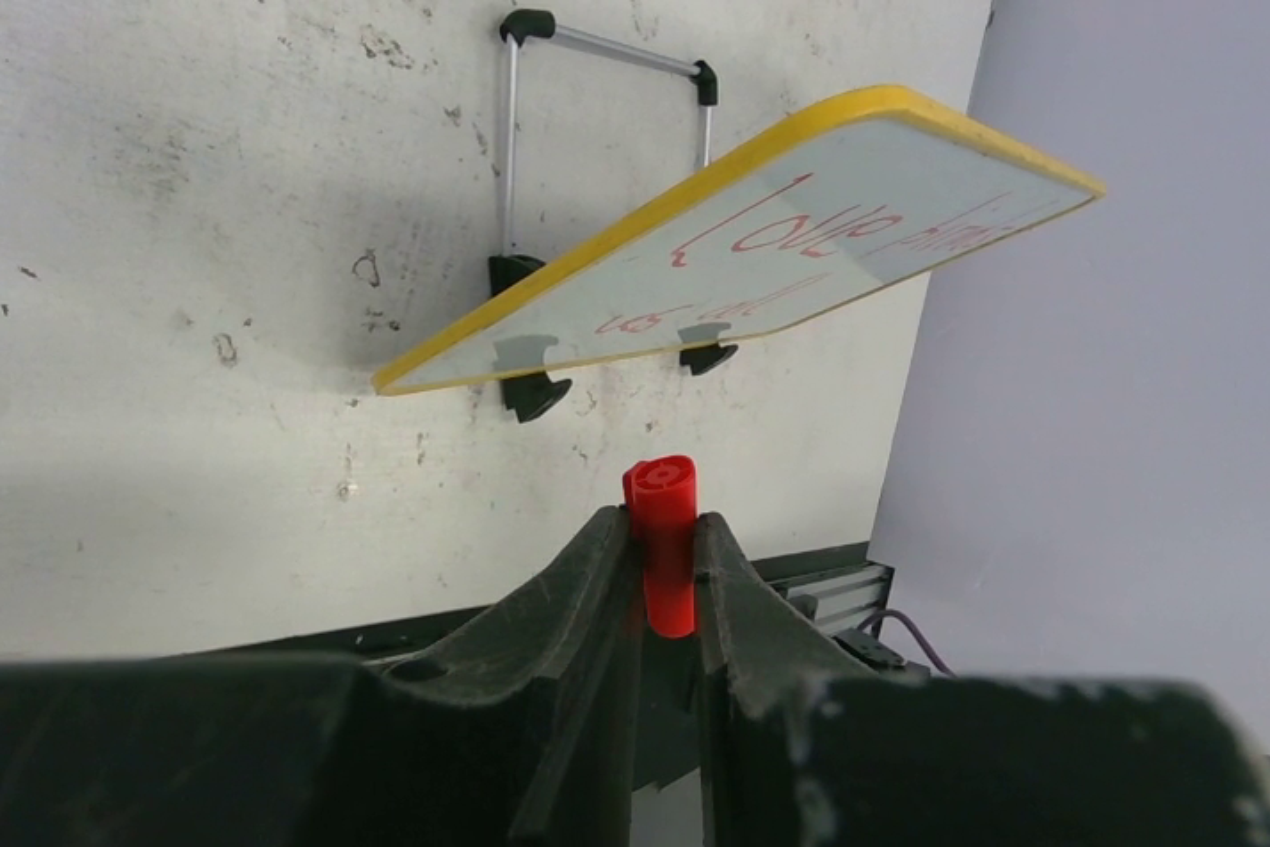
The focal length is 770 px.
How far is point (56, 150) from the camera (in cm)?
20.8
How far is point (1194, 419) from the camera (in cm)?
73.7
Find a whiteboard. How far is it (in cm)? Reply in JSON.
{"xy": [879, 185], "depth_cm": 22.2}
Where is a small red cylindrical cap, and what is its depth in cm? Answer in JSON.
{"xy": [659, 481], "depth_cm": 13.2}
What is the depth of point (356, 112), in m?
0.27
